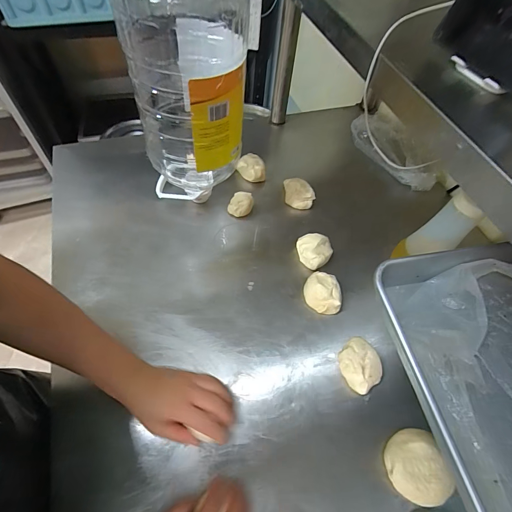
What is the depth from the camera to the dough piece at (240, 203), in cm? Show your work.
Opposite edges: (228, 204), (253, 204)
Actual span parallel to the image plane ≈ 4.9 cm
Span in the image = 253 − 228 = 25 px
Focal length ≈ 310 px
Distance = focal length × actual span ÷ span in the image = 310 × 4.9 ÷ 25 = 60.8 cm
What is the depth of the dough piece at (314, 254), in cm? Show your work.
Opposite edges: (314, 233), (314, 270)
Actual span parallel to the image plane ≈ 6.6 cm
Span in the image = 270 − 233 = 37 px
Distance = focal length × actual span ÷ span in the image = 310 × 6.6 ÷ 37 = 55.3 cm
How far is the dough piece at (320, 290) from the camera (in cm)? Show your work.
Opposite edges: (322, 272), (322, 314)
Actual span parallel to the image plane ≈ 6.9 cm
Span in the image = 314 − 272 = 42 px
Distance = focal length × actual span ÷ span in the image = 310 × 6.9 ÷ 42 = 50.9 cm
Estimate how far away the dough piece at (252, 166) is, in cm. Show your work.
Opposite edges: (251, 153), (251, 182)
Actual span parallel to the image plane ≈ 6.1 cm
Span in the image = 182 − 153 = 29 px
Distance = focal length × actual span ÷ span in the image = 310 × 6.1 ÷ 29 = 65.2 cm
